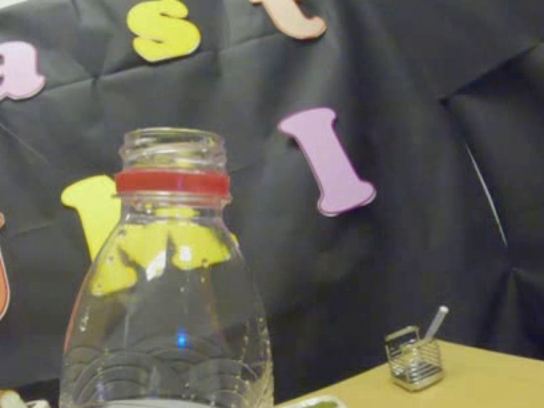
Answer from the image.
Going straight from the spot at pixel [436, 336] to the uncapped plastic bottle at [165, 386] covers 1033 mm.
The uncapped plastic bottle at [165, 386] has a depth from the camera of 90 mm.
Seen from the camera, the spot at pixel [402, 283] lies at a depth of 998 mm.
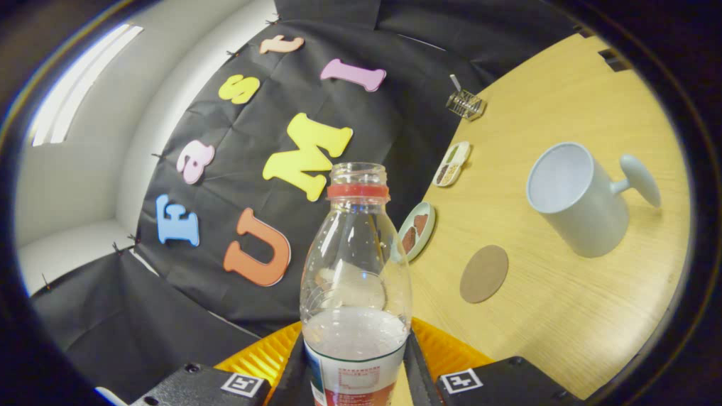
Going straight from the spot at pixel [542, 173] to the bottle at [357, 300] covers 173 mm.
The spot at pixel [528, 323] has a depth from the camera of 162 mm.
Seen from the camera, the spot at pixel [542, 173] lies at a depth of 142 mm.
